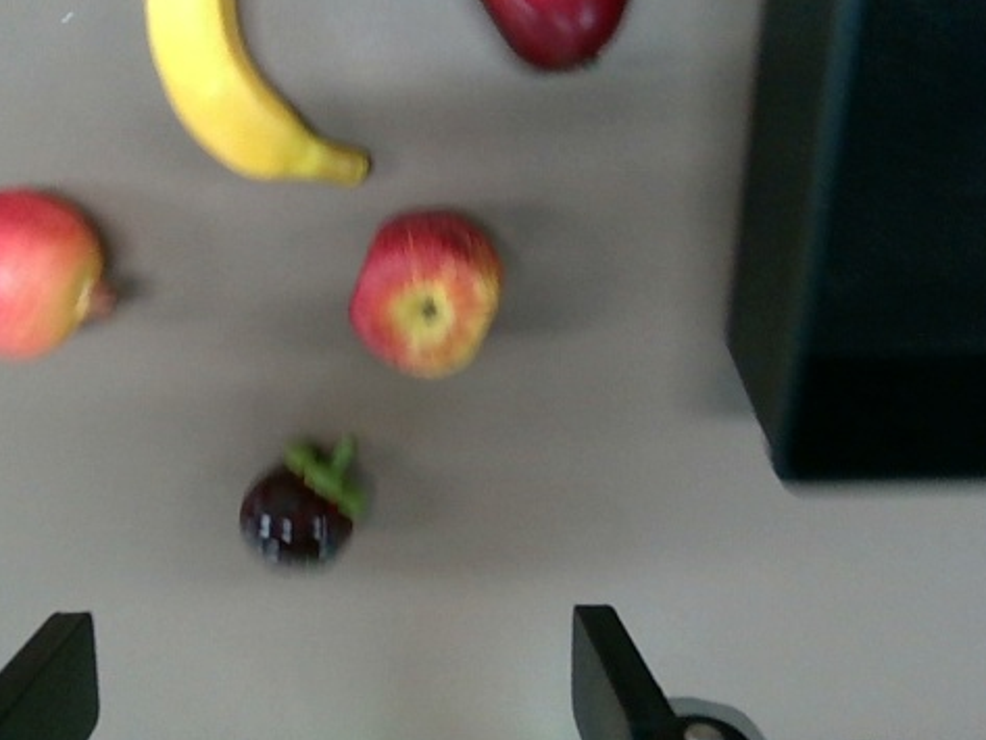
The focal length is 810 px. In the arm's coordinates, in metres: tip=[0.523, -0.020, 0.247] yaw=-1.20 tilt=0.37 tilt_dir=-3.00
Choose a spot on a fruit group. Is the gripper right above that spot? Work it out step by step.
Fruit group: pixel (432, 272)
Spot straight below the gripper: (404, 262)
Error right in the image ≈ 0.012 m
Error up in the image ≈ -0.004 m
Image right, in the arm's axes = (cos(yaw), sin(yaw)) = (cos(-1.20), sin(-1.20)) = (0.362, -0.932)
Image up, in the arm's axes = (-sin(yaw), cos(yaw)) = (0.932, 0.362)
Move = error right × image right + error up × image up = 0.012 × (0.362, -0.932) + (-0.004) × (0.932, 0.362) = (0.001, -0.013) m
New position = tip + move = (0.523, -0.020) + (0.001, -0.013) = (0.524, -0.033) m
Length of the move = √(0.001² + (-0.013)²) = 0.013 m
Lined up (within 0.02 m)? 0.013 < 0.02, so yes
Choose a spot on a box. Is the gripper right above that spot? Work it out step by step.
Box: pixel (891, 322)
Spot straight below the gripper: (404, 262)
Error right in the image ≈ 0.240 m
Error up in the image ≈ -0.050 m
Image right, in the arm's axes = (cos(yaw), sin(yaw)) = (cos(-1.20), sin(-1.20)) = (0.362, -0.932)
Image up, in the arm's axes = (-sin(yaw), cos(yaw)) = (0.932, 0.362)
Move = error right × image right + error up × image up = 0.240 × (0.362, -0.932) + (-0.050) × (0.932, 0.362) = (0.040, -0.242) m
New position = tip + move = (0.523, -0.020) + (0.040, -0.242) = (0.563, -0.262) m
Length of the move = √(0.040² + (-0.242)²) = 0.245 m
Lined up (within 0.02 m)? 0.245 ≥ 0.02, so no
